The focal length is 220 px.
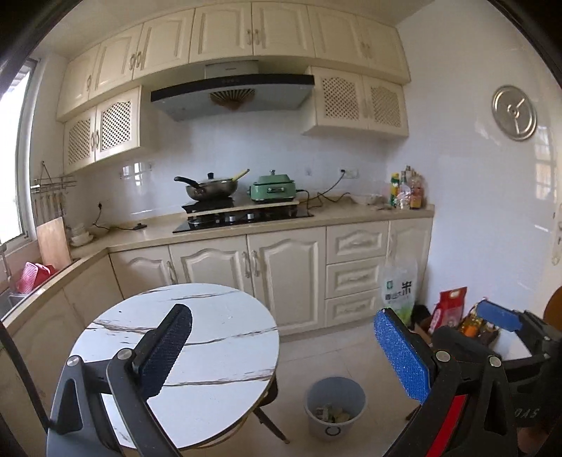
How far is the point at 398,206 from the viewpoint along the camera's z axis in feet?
3.676

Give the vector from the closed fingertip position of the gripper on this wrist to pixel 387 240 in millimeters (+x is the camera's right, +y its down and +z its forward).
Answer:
(512, -44, 902)

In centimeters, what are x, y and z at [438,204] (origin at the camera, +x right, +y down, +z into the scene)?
(80.6, -20.0, 95.6)

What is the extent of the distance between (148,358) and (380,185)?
151.9 centimetres

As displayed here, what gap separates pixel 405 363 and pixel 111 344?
49.2cm

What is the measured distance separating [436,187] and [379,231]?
42.3cm

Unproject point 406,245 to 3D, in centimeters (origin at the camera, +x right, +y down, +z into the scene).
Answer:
(64.1, 1.9, 105.2)

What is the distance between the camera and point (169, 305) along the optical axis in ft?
1.499

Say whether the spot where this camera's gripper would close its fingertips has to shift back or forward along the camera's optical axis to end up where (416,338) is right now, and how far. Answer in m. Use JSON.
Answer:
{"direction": "back", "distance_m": 0.052}

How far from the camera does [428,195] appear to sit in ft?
3.327

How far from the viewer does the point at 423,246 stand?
1.083 m

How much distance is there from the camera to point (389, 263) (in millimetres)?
1060

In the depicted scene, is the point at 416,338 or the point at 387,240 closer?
the point at 416,338

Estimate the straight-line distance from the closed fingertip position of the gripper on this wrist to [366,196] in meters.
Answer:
1.256

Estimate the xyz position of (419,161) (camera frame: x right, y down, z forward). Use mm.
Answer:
(758, -459, 1032)

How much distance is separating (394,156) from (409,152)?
147 mm

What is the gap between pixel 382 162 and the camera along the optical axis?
4.293 feet

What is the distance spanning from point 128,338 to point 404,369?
1.553 feet

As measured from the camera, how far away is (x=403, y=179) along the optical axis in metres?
1.084

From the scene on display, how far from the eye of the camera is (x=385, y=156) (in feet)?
4.263

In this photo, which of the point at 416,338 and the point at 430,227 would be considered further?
the point at 430,227

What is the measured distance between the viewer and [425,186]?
102.6 cm

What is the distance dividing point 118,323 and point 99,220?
102.9cm
